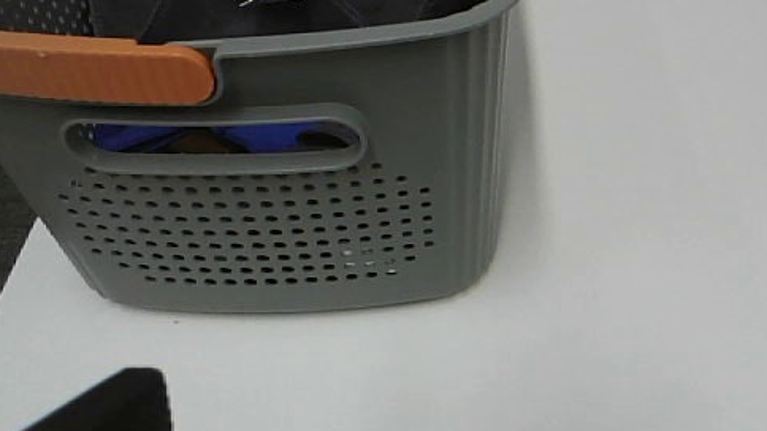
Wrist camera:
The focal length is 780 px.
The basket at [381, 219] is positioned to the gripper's left.
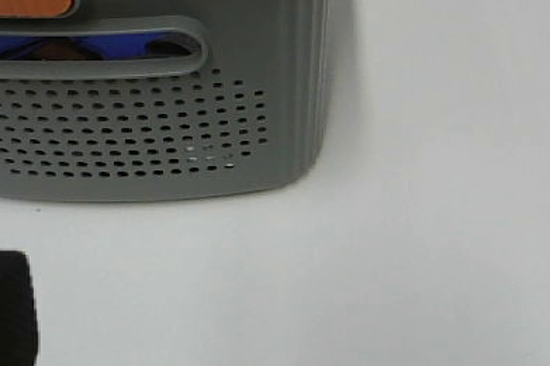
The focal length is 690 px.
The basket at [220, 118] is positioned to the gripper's left.
